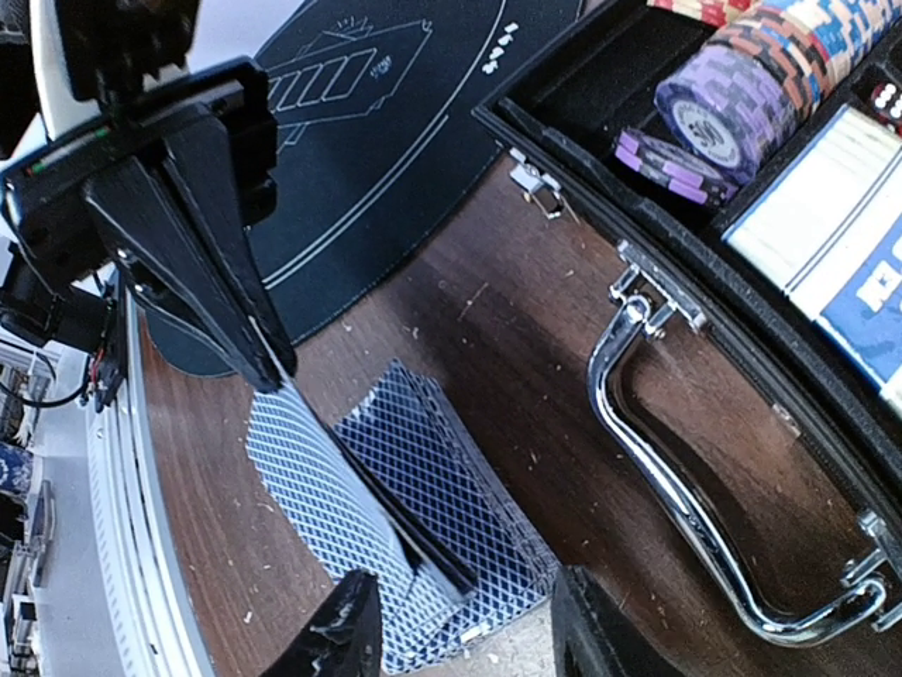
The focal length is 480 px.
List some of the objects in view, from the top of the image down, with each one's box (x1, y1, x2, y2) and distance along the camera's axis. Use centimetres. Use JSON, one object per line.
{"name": "black poker mat", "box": [148, 0, 582, 377], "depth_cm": 26.9}
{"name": "purple poker chip", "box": [655, 45, 796, 185], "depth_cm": 10.3}
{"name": "white blue card deck", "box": [724, 107, 902, 413], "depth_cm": 9.5}
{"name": "purple poker chip", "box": [614, 130, 737, 207], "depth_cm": 11.2}

